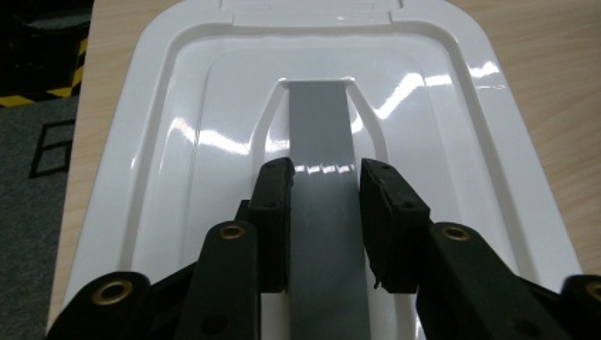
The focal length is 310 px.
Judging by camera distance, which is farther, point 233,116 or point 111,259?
point 233,116

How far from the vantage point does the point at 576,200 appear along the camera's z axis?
0.582 feet

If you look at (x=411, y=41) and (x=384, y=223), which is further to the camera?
(x=411, y=41)

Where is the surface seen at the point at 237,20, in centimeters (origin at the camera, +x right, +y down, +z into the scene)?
(-3.4, -8.0, 16.3)

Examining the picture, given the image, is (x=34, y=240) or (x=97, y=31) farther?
(x=34, y=240)

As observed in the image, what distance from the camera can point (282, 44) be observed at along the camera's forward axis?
163mm

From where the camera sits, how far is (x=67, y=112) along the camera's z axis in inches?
40.29

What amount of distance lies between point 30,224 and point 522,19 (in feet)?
3.64

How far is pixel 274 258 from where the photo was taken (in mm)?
76

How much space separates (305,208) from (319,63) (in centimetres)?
8.8

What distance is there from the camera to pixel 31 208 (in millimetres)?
841

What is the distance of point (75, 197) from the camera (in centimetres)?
17.4

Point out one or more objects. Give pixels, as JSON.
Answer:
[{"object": "white lid", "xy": [184, 142]}]

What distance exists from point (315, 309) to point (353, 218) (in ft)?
0.10

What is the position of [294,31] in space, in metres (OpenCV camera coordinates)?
(-0.003, -0.074, 0.164)

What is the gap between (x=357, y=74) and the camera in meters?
0.15

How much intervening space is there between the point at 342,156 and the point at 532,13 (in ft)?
0.94

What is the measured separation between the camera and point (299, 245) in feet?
0.31
